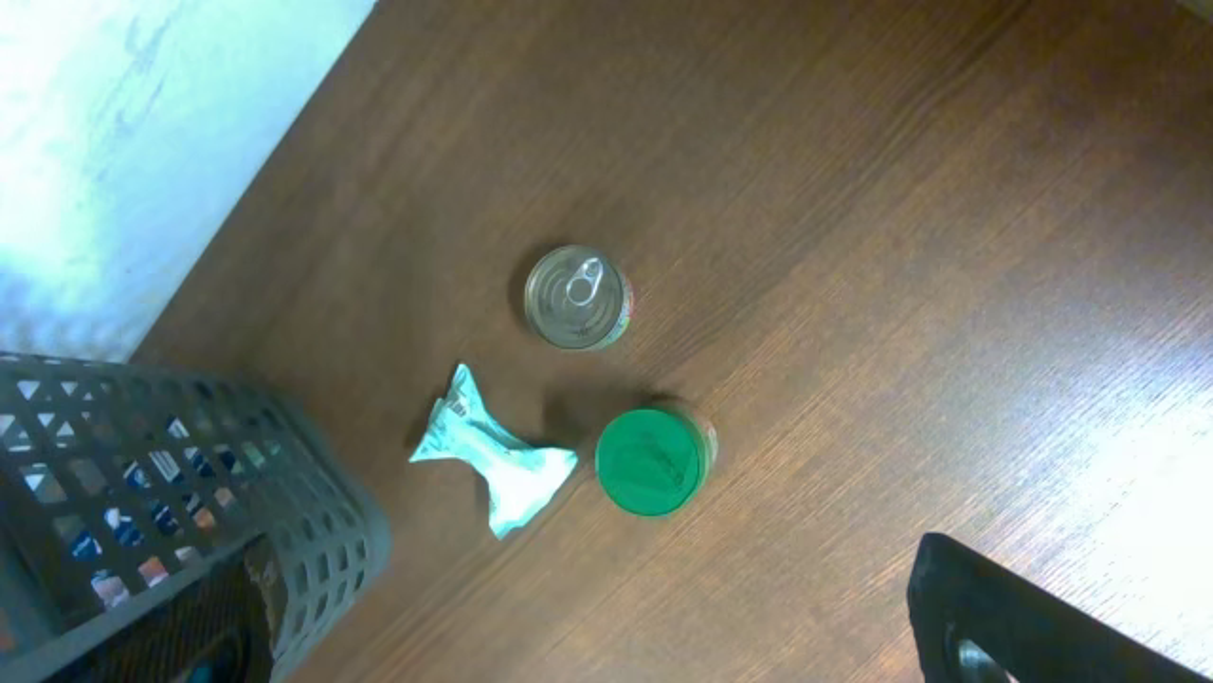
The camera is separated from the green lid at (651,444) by 0.372 meters.
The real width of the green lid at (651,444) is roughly 0.065 meters.
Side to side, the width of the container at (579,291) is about 0.079 meters.
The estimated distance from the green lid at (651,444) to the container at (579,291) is 0.129 meters.
